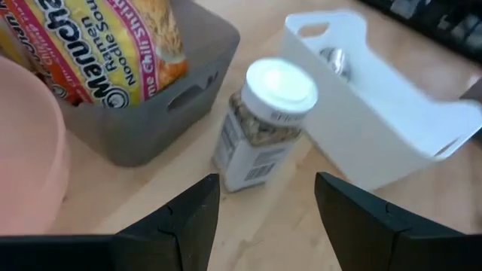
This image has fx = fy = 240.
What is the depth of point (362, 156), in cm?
22.9
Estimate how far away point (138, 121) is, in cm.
15.8
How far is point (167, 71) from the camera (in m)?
0.23
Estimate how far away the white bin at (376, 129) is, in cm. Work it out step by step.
Actual span ≈ 17.7 cm
Edges: (282, 44), (439, 160)
Span in the image = √((439 − 282)² + (160 − 44)²) = 195 px
Depth = focal length × actual span / span in the image = 240 × 17.7 / 195 = 21.8 cm
